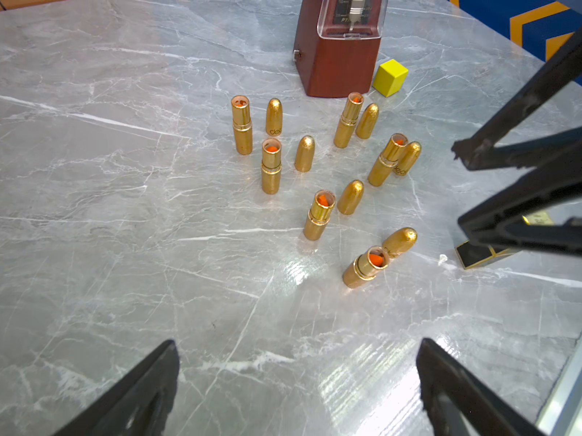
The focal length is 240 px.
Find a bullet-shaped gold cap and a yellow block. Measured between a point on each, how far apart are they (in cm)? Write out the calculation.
Bullet-shaped gold cap: pixel (351, 196), depth: about 23.0 cm
Yellow block: pixel (390, 76), depth: about 32.6 cm
Offset across the image: about 17.2 cm
Depth offset = 32.6 - 23.0 = 9.6 cm
Distance = sqrt(offset across the image^2 + depth offset^2) = sqrt(17.2^2 + 9.6^2) = 19.7 cm
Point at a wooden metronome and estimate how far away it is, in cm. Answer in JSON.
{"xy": [339, 26], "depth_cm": 27.7}
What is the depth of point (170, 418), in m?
0.17
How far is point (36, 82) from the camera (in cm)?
28.3
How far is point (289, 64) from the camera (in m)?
0.36
